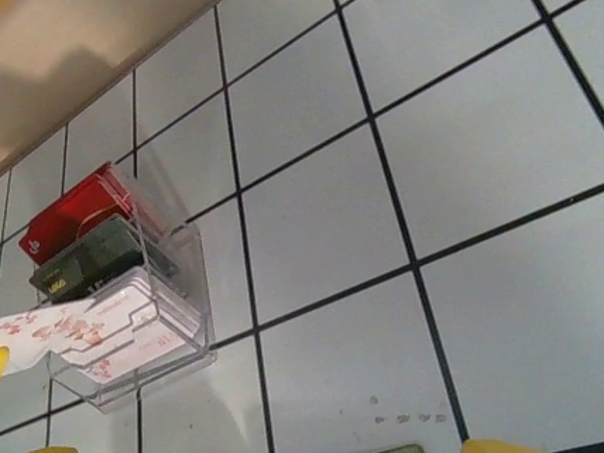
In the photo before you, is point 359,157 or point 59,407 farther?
point 59,407

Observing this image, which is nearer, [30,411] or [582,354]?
[582,354]

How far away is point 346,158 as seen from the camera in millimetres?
334

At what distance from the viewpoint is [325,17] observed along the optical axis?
39.6cm

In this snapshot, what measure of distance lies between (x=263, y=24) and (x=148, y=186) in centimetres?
15.1

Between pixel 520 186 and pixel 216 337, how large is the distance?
188 mm

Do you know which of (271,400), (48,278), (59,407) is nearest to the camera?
(271,400)

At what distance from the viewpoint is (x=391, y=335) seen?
0.274 meters

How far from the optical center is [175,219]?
15.81 inches

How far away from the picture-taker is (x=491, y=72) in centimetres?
30.3

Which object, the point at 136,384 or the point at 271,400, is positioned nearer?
the point at 271,400

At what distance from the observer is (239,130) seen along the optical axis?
0.399 m

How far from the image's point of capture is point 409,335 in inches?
10.58

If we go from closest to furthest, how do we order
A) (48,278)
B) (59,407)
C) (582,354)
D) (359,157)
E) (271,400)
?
1. (582,354)
2. (271,400)
3. (359,157)
4. (48,278)
5. (59,407)

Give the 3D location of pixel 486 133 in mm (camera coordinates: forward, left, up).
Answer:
(291, -91, 46)

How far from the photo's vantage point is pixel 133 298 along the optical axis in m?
0.316

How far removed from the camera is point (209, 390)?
1.057 ft

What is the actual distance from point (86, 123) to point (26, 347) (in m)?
0.304

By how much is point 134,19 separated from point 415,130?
0.329 meters

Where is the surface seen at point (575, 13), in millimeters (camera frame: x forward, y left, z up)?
(290, -132, 103)

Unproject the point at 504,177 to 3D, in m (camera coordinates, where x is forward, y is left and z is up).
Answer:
(0.276, -0.096, 0.023)

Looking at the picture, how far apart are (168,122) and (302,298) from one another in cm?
21.9

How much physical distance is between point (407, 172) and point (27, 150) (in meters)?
0.460
